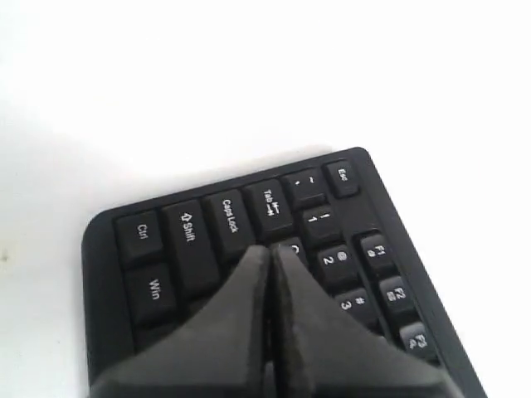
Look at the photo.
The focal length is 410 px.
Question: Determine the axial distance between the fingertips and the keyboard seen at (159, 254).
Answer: 5 cm

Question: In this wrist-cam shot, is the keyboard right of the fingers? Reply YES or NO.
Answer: NO

